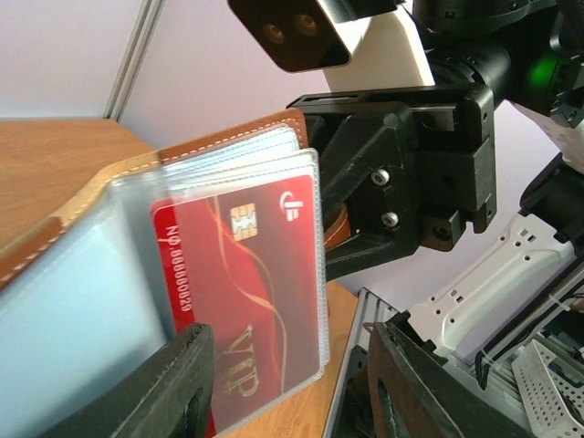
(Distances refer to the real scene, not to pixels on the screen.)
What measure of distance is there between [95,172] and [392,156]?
62.6cm

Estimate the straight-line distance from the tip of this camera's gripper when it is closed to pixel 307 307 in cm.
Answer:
3.7

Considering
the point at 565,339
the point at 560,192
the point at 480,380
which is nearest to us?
the point at 560,192

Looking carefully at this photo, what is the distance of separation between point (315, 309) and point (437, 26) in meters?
0.153

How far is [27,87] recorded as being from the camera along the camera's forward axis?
64.6 centimetres

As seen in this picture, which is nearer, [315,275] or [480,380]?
[315,275]

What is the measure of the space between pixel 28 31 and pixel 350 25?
2.270 feet

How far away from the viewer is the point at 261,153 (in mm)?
121

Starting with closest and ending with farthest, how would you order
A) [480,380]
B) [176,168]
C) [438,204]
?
[176,168] → [438,204] → [480,380]

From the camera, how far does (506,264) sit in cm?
41.6

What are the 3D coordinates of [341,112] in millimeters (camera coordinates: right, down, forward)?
(22, -42, 146)

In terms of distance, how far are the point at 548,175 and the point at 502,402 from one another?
519 mm

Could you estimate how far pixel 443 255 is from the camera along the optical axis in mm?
734

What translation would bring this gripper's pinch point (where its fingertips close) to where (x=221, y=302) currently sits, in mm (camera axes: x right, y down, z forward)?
(-22, -7, 16)

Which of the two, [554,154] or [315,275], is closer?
[315,275]

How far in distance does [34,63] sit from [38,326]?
2.437 ft

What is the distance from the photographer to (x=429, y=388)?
0.061 m

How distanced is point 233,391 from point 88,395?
50 mm

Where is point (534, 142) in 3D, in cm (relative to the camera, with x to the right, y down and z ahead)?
(43.3, -13.0, 62.5)

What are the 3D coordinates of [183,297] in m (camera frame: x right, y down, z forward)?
(-0.031, 0.023, 0.103)

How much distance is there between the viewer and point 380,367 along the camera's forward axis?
0.228ft

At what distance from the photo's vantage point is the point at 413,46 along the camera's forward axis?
140mm

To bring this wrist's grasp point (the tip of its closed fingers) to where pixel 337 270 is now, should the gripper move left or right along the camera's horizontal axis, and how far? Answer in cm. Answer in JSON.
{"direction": "right", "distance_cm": 1.9}

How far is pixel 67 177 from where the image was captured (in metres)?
0.576

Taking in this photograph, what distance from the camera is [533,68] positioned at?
203 mm

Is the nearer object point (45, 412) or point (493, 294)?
point (45, 412)

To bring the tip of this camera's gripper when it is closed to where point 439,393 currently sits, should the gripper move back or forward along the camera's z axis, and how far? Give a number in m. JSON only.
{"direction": "back", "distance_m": 0.036}
